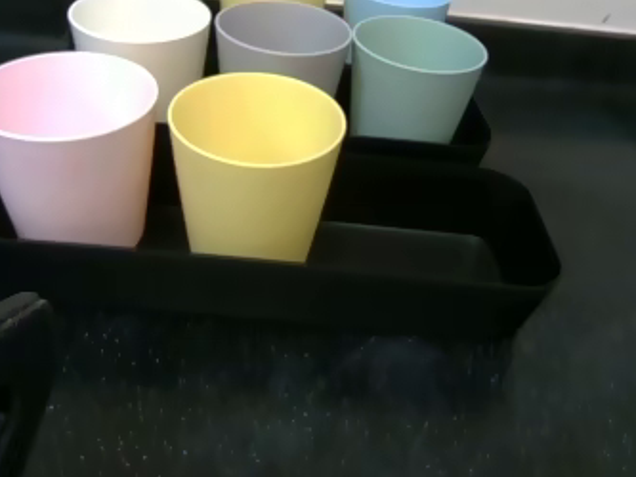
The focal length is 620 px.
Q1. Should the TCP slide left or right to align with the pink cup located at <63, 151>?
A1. left

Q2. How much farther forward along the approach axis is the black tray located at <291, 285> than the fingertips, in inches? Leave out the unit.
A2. 5.3

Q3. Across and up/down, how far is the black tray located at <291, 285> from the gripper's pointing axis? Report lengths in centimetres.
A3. left by 2.0, then down by 9.0

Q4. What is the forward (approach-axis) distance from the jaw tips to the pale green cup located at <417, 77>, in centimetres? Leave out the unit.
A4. 23.3

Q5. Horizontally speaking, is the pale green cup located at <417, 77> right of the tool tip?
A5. yes

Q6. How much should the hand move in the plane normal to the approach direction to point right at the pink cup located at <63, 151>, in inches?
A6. left by 4.1, then down by 1.1

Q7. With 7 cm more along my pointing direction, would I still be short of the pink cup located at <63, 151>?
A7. yes

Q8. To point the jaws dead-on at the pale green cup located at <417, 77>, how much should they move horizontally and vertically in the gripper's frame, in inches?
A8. right by 1.4, then down by 1.3

